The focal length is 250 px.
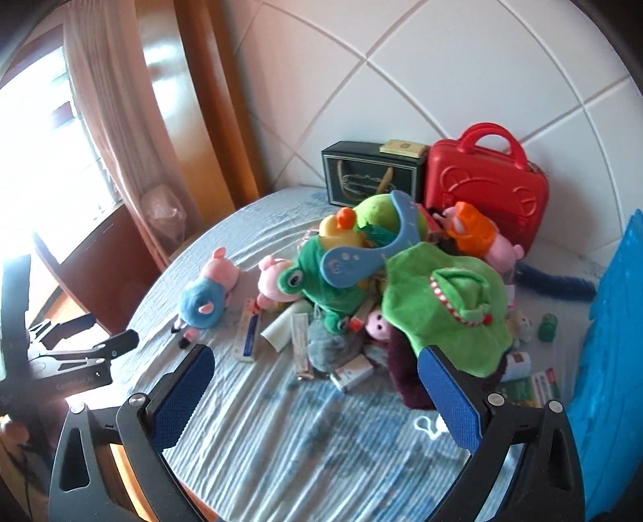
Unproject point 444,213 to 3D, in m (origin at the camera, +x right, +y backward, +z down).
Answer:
(0.253, -0.398, -0.119)

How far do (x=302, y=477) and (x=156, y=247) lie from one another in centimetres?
146.8

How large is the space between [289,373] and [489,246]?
1.346 ft

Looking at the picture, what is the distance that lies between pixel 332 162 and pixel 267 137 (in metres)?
0.331

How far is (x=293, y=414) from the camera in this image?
323 millimetres

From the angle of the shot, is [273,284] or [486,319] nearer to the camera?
[486,319]

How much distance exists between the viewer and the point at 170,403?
0.067 m

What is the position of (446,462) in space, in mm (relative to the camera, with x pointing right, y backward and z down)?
(183, -217, 248)

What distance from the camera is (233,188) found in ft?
3.026

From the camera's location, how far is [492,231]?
1.149ft

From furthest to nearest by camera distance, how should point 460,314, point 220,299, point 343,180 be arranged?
1. point 343,180
2. point 220,299
3. point 460,314

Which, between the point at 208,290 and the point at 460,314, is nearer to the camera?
the point at 460,314

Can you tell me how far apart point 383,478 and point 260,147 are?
98.5cm

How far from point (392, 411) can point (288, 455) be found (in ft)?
0.526

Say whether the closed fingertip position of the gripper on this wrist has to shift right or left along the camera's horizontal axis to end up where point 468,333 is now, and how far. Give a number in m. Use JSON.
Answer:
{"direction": "right", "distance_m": 0.186}

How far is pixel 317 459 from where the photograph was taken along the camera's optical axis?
0.881 ft

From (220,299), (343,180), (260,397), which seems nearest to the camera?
(260,397)

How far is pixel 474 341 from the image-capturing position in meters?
0.235

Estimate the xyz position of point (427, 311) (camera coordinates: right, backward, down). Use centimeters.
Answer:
(13.0, -24.5, 3.8)

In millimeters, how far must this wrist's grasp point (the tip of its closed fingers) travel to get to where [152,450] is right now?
97

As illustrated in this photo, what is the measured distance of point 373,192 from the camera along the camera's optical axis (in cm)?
59.1

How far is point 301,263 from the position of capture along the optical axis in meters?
0.351

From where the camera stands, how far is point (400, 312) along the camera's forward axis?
25.4 cm

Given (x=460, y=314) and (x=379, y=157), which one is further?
(x=379, y=157)

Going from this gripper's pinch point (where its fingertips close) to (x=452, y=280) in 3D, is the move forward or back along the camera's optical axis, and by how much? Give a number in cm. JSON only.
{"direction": "forward", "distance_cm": 13.0}

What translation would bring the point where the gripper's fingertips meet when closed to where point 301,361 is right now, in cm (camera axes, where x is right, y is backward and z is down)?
(-1.4, -23.8, 9.6)

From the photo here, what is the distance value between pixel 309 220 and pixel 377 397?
1.656 feet
